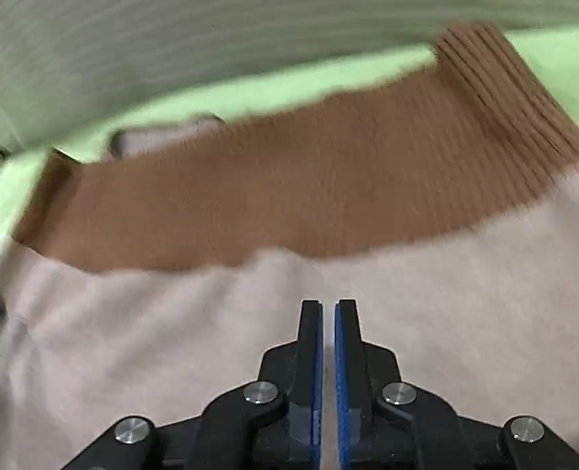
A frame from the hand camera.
For this image, determine the depth of the spot at pixel (173,55). Use millimeters. Roughly is fine.
around 263 millimeters
For this image, determine the depth of the spot at pixel (292,1). Use millimeters. Roughly is fine.
around 209 millimeters
For this image, determine the depth of the spot at pixel (277,7). Use millimeters. Roughly is fine.
around 214 millimeters
For this image, determine the depth of the spot at pixel (1,211). Use millimeters. Roughly is fine.
around 444 millimeters
